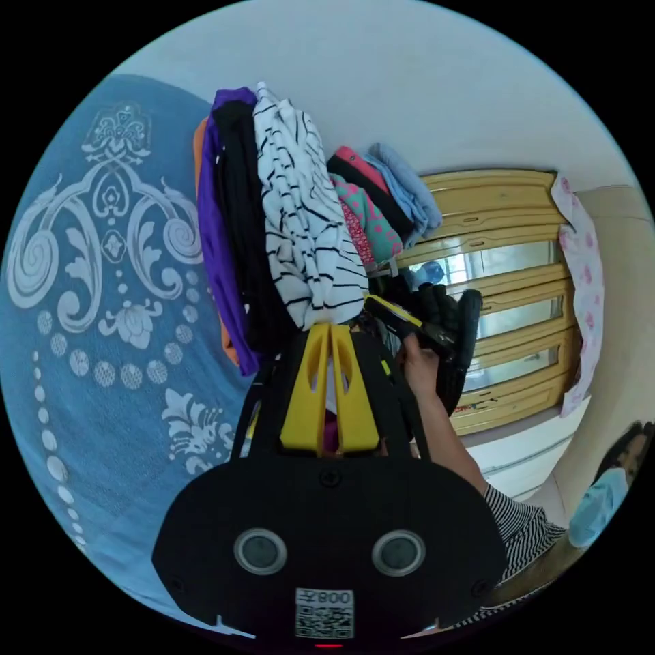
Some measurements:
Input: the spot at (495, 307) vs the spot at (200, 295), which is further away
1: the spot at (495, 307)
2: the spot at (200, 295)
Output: 1
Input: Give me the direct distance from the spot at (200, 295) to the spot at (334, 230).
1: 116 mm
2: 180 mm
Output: 2
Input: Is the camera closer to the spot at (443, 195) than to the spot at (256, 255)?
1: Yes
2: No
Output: 2
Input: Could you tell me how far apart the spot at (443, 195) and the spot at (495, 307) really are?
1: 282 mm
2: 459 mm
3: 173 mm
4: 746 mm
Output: 4
